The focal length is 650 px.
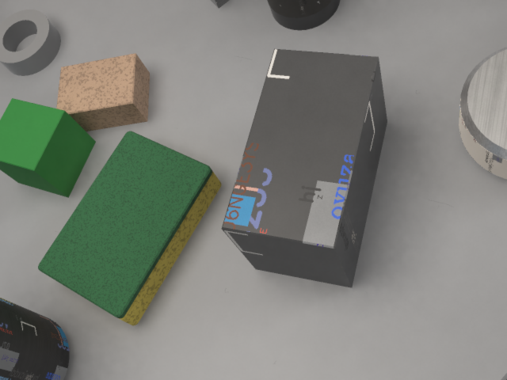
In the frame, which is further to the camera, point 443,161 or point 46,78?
point 46,78

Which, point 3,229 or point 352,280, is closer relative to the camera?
point 352,280

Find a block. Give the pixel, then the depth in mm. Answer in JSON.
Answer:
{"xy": [43, 146], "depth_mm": 450}

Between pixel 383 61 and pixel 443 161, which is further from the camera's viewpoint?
pixel 383 61

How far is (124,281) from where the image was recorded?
1.363ft

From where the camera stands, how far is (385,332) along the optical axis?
1.278 ft

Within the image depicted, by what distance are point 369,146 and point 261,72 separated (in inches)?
5.19

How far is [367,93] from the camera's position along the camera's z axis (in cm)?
36.8

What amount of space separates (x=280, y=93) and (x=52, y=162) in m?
0.18

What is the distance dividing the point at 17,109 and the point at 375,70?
0.26 metres

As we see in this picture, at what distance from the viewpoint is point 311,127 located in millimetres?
368

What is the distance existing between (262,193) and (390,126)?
0.13 meters

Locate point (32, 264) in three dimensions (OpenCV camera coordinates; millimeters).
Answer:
(-160, 54, 471)

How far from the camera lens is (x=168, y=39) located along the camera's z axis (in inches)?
20.64

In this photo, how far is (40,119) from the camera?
46.0 cm

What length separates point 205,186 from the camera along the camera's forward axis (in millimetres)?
437

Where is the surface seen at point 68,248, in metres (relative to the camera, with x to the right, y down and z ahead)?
(-0.124, 0.039, 0.436)

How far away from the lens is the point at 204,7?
0.53 metres
